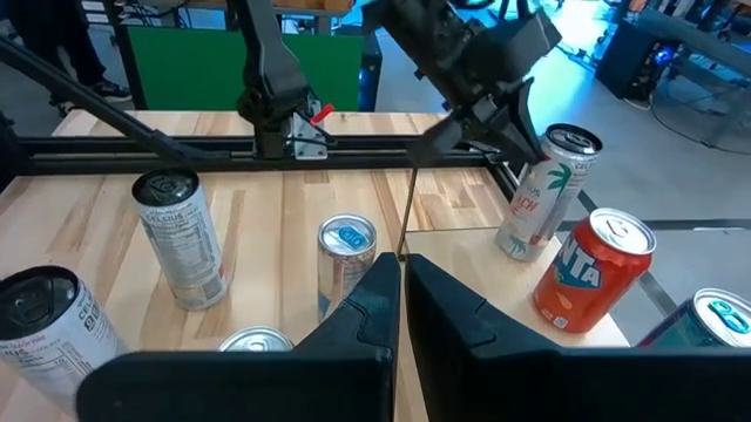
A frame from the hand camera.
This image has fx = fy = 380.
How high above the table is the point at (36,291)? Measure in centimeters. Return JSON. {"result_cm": 15.5}
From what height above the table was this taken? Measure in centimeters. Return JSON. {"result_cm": 38.1}
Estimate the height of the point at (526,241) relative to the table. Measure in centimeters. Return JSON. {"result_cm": 7.8}
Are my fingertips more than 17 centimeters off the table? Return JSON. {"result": true}
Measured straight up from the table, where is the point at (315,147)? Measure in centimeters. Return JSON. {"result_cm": 2.5}
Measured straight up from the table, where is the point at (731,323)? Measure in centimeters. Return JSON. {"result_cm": 18.1}
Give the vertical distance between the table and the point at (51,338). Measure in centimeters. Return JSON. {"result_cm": 14.4}
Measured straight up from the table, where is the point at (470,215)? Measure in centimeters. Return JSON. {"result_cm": 0.0}
